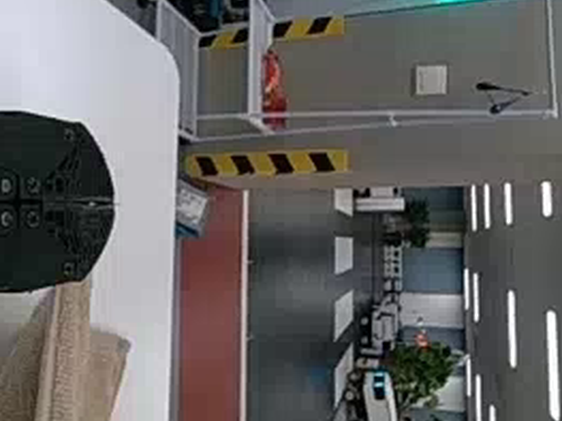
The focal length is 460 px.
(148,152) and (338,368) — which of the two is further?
(338,368)

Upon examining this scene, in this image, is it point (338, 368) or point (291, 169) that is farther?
point (338, 368)

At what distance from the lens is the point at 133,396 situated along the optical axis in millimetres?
474

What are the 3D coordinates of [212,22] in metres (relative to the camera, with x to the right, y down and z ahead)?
(-0.348, -0.952, 2.306)

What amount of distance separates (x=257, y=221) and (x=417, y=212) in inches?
493.66

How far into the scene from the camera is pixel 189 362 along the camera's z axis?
2.398 meters

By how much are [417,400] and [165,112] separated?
29.812ft

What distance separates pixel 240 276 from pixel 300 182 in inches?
36.19

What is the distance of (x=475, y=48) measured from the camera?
193.4cm

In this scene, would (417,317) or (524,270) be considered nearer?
(524,270)

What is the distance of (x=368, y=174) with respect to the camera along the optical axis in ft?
7.304

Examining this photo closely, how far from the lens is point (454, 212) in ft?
49.816

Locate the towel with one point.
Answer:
(63, 372)

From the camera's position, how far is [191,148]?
2.246 metres

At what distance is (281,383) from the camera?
13.274 feet

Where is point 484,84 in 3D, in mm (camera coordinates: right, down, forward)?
(811, -506, 1855)

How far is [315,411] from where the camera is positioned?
210.68 inches

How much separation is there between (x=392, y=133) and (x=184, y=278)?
1.237m
